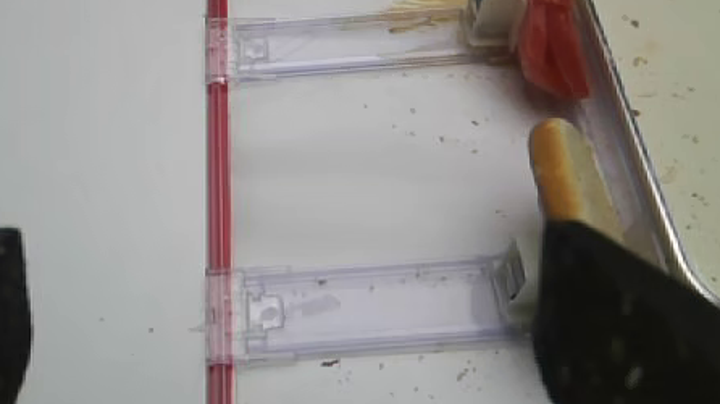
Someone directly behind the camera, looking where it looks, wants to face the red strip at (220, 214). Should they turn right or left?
left
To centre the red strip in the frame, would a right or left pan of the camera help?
left
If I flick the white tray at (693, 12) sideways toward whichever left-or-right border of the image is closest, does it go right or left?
right
